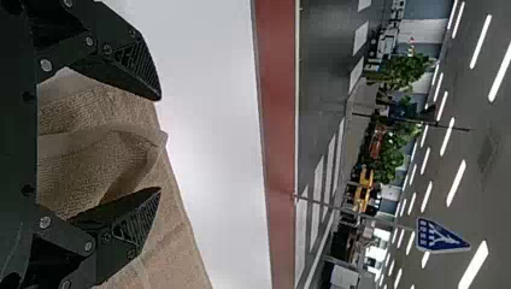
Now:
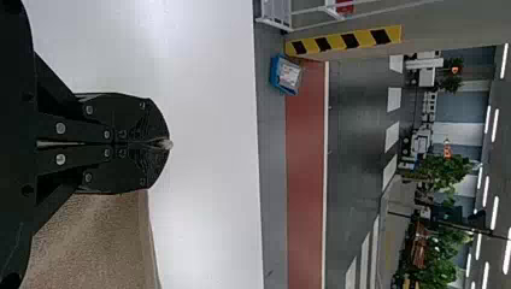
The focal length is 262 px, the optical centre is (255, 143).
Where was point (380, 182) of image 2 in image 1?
[346, 86]
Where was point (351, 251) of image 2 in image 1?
[319, 151]
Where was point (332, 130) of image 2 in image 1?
[303, 35]
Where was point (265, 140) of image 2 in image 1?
hidden
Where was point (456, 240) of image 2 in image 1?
[407, 132]
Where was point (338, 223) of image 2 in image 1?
[308, 127]
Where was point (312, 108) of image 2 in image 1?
[283, 11]
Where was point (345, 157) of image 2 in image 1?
[315, 63]
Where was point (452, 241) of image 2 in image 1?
[404, 134]
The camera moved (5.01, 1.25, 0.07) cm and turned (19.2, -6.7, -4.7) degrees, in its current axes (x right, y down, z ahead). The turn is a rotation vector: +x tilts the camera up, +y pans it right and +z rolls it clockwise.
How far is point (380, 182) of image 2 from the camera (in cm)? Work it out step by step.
Same point in image 1: (346, 86)
Lens distortion: small
Corrected for the turn = (346, 86) rotated by (-19.2, 6.7, 4.7) degrees = (382, 183)
Shift in x = 382 − 380 = 2 px, too small to triangulate
Estimated depth ≈ 584.2 cm
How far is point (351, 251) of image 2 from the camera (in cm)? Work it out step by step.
Same point in image 1: (319, 151)
Lens distortion: small
Corrected for the turn = (319, 151) rotated by (-19.2, 6.7, 4.7) degrees = (354, 253)
Shift in x = 354 − 351 = 3 px, too small to triangulate
Estimated depth ≈ 426.1 cm
